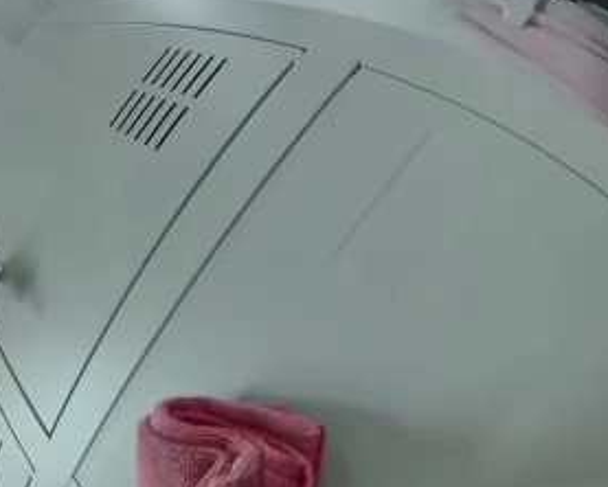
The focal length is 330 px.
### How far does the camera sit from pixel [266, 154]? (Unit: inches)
Pixel [266, 154] sits about 6.1 in away.

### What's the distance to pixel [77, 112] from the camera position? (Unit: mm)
Approximately 225 mm.

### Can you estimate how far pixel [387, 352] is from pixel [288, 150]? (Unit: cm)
It comes to 9.6 cm.

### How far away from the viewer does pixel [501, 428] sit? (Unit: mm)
Around 92 mm.

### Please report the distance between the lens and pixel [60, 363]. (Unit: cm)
Roughly 15.2 cm.

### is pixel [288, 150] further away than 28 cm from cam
nope

